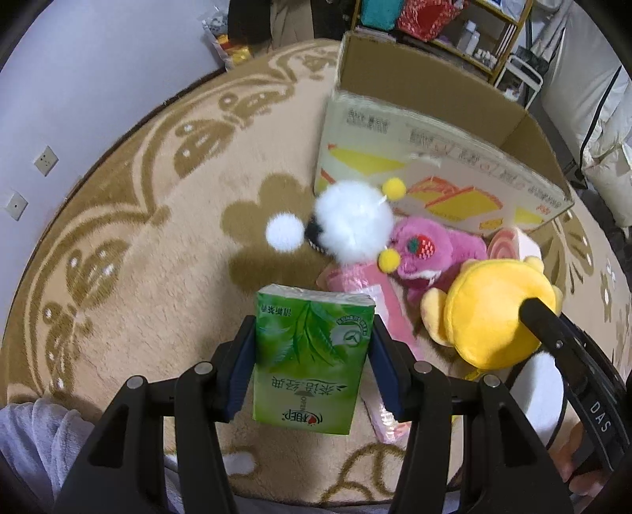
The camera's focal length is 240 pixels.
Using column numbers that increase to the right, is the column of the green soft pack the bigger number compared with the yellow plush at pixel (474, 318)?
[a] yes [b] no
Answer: [b] no
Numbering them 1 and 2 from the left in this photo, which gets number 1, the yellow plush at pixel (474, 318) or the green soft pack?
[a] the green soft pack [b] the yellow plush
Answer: [a] the green soft pack
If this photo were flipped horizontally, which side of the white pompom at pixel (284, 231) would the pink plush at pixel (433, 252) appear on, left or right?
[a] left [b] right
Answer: [a] left
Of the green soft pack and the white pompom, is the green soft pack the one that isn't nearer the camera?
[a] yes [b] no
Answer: [b] no
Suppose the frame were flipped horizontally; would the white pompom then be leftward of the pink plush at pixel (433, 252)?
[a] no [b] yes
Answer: [a] no
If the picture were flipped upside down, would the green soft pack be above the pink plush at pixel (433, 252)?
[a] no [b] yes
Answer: [b] yes
